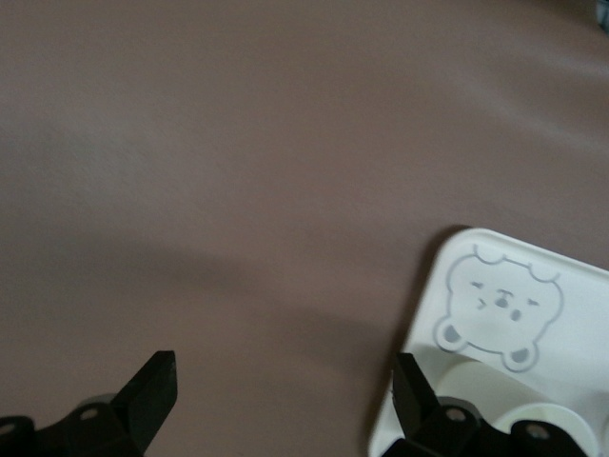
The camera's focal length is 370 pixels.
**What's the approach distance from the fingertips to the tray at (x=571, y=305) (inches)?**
5.5 in or so.

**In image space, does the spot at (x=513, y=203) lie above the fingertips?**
Yes.

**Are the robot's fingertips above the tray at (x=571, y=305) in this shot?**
No.

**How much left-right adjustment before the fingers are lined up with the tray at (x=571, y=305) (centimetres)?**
About 22.9 cm right.

